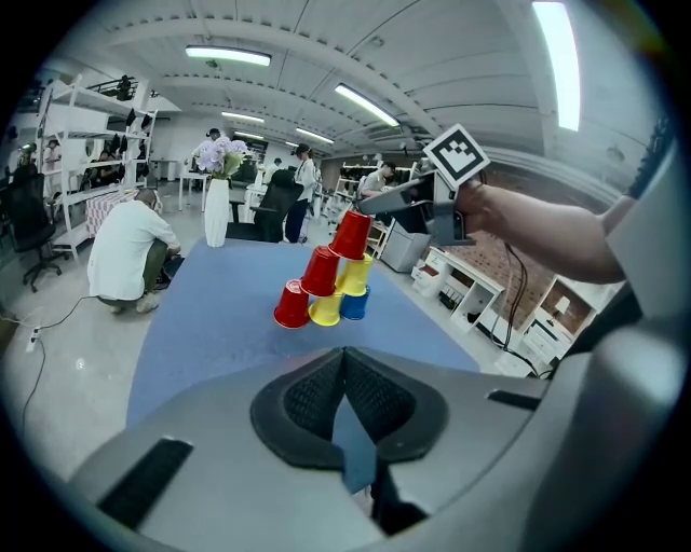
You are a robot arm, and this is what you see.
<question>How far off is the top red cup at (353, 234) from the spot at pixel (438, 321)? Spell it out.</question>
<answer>two hundred twenty-three centimetres</answer>
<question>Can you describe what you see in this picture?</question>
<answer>A stack of red, yellow and blue cups stands on a blue table beside a vase of flowers, with a second gripper device held by an arm near the top cup and people in a large workspace behind.</answer>
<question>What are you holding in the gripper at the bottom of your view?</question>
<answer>Nothing; the gripper is empty.</answer>
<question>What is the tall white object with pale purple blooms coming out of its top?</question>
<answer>It is a white vase holding flowers.</answer>
